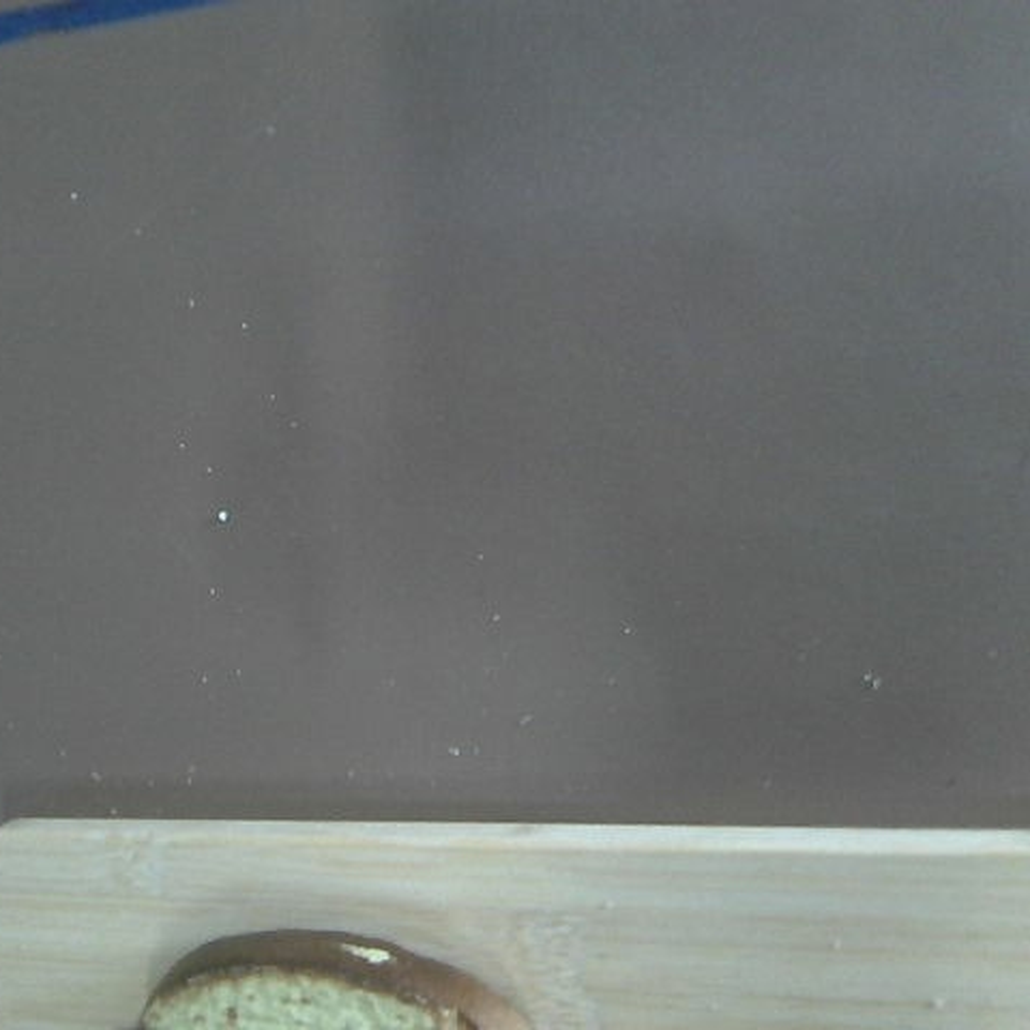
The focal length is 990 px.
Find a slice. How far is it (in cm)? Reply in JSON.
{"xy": [282, 977], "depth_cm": 21.4}
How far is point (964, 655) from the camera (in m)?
0.20
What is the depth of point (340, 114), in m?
0.23
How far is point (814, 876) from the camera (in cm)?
20.1
